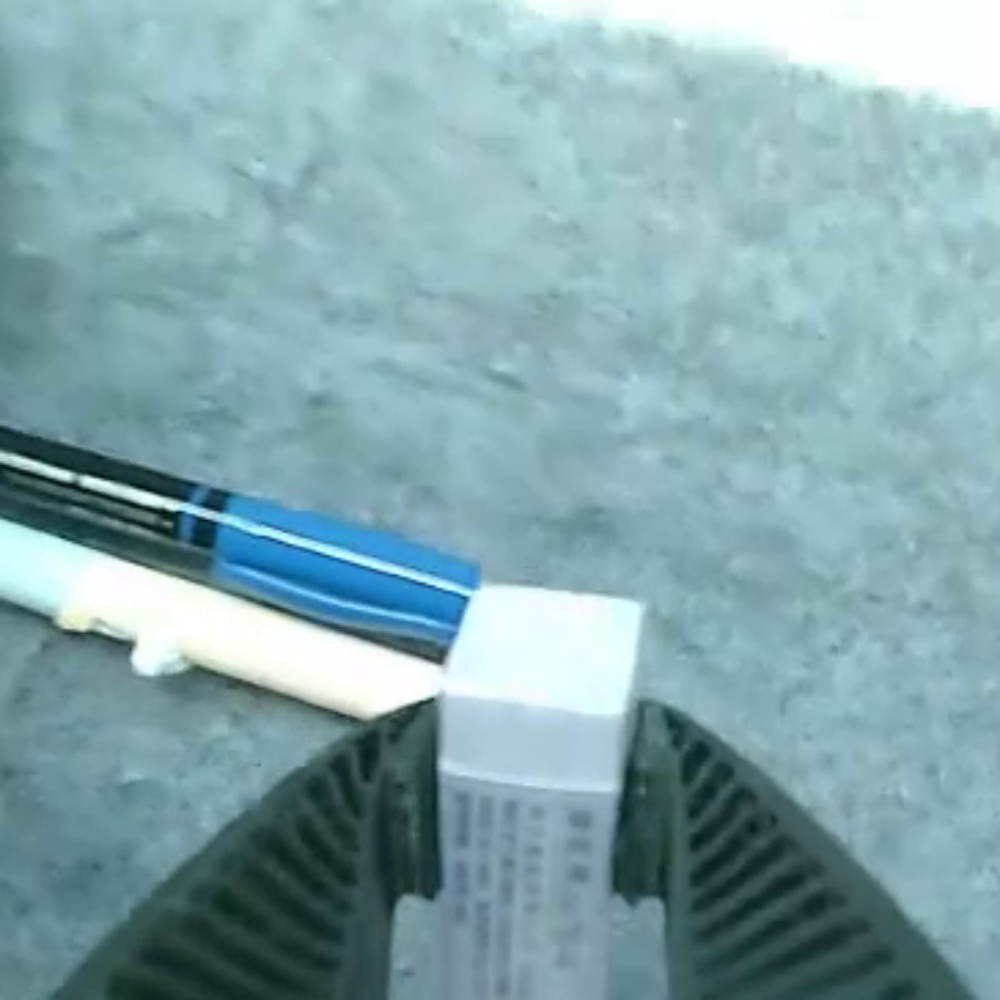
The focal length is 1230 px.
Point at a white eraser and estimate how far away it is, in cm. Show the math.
Location: (528, 864)
Endpoints: (444, 868), (611, 884)
Apparent size = √((611 - 444)² + (884 - 868)²) = 168 px
Real size ≈ 1.6 cm
Distance = focal length × real size / apparent size = 1230 × 1.6 / 168 = 11.7 cm
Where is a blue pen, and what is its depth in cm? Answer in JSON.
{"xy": [105, 506], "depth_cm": 19.0}
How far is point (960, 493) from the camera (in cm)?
19.7
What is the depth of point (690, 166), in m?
0.192
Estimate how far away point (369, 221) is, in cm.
19.4
